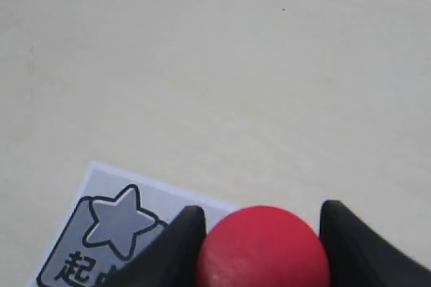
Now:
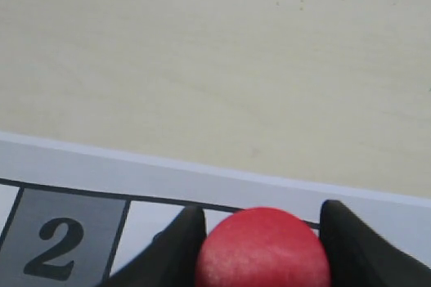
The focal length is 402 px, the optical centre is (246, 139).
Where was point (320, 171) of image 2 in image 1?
out of view
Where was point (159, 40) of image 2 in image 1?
[369, 134]
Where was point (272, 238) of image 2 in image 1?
moved
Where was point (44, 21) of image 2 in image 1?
[262, 103]
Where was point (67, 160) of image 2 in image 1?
hidden
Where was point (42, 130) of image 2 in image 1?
hidden
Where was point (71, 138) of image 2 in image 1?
hidden
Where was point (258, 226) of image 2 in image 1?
moved
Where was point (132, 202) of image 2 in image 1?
out of view
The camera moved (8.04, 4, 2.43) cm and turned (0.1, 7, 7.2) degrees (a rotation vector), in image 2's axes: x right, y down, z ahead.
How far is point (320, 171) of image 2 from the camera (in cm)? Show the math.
In image 1: out of view, so can't triangulate
Estimated depth ~ 16.7 cm
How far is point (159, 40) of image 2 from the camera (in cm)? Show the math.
In image 1: (369, 134)
Lens distortion: small
With the camera's turn undone = (369, 134) rotated by (-0.1, -7, -7.2) degrees = (316, 123)
Shift in x = 316 - 159 = 157 px
Pixels from centre = 316 - 246 = 70 px
Depth = (focal length * move right - pixels from centre * move ahead) / shift = (402 * 8.04 - 70 * 2.43) / 157 = (3232.08 - 170.1) / 157 = 3061.98 / 157 = 19.5 cm
